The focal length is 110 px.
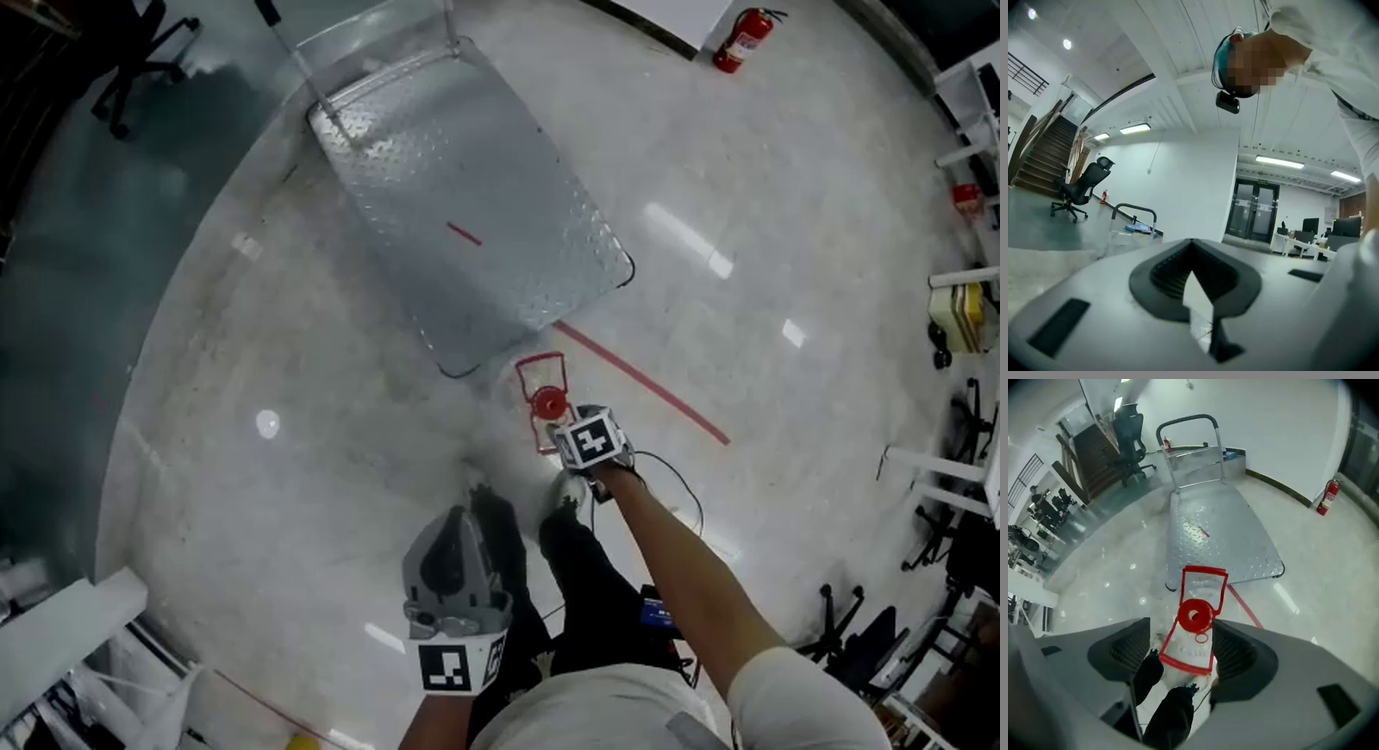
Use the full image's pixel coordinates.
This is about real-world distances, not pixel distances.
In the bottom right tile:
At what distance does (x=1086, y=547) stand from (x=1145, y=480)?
1.141 meters

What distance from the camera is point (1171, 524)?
30.48 inches

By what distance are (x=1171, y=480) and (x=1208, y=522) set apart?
0.735 meters

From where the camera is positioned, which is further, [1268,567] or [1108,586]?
[1108,586]

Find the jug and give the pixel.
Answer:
[1196,617]

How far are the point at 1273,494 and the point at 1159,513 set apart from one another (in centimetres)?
137.0

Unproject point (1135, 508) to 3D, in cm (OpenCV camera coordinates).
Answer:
(-59.4, -59.1, 97.2)

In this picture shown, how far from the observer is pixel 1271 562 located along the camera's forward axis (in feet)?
1.723

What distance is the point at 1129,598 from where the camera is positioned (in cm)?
75.9

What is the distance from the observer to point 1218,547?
0.618 meters

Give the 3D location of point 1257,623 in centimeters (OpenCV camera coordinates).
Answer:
(38.7, 34.6, 56.6)

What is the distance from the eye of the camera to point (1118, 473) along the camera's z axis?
1.692 m

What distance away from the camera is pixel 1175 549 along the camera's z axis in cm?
66.4

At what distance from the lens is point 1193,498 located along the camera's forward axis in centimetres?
88.0

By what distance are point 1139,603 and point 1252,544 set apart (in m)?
0.855

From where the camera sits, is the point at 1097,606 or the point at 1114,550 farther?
the point at 1114,550

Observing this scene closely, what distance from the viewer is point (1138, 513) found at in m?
1.040

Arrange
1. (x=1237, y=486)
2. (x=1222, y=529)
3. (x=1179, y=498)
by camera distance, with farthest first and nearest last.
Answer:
1. (x=1237, y=486)
2. (x=1179, y=498)
3. (x=1222, y=529)
